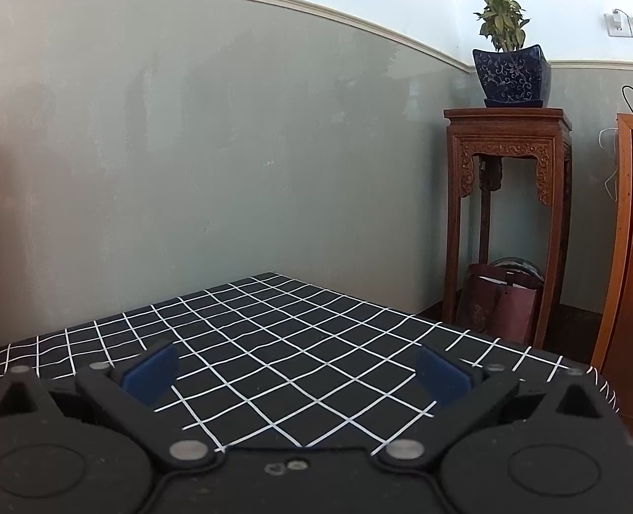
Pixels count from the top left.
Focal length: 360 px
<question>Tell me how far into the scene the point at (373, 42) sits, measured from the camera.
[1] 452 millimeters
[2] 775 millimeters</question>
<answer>[2]</answer>
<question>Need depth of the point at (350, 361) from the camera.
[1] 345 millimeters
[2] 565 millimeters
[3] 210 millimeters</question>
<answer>[1]</answer>
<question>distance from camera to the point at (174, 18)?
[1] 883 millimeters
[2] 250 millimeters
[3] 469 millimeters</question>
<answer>[3]</answer>
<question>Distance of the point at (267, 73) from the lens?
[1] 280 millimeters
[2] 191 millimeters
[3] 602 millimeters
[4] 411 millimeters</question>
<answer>[3]</answer>
